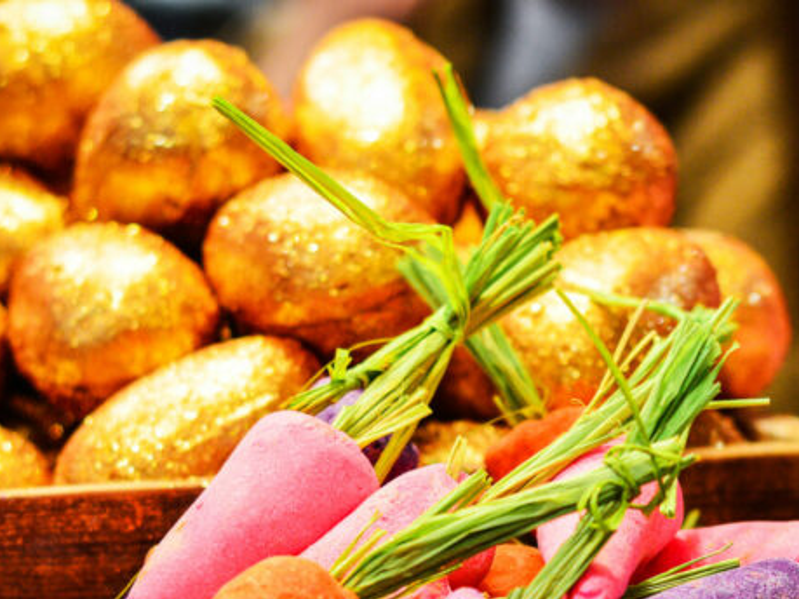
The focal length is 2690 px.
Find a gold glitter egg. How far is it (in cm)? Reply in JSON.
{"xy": [188, 413], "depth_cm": 80.8}
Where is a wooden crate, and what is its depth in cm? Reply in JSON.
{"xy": [65, 559], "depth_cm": 78.1}
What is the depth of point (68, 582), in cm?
78.2
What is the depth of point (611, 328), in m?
0.822
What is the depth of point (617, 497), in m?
0.664
